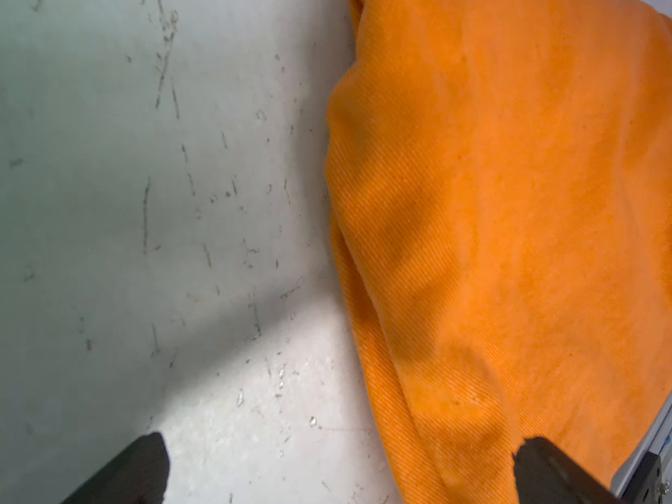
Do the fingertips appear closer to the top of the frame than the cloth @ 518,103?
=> no
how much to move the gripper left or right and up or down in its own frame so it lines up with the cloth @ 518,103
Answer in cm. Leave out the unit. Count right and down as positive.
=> 7.1, -7.1
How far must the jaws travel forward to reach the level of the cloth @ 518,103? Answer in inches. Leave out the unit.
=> 3.9
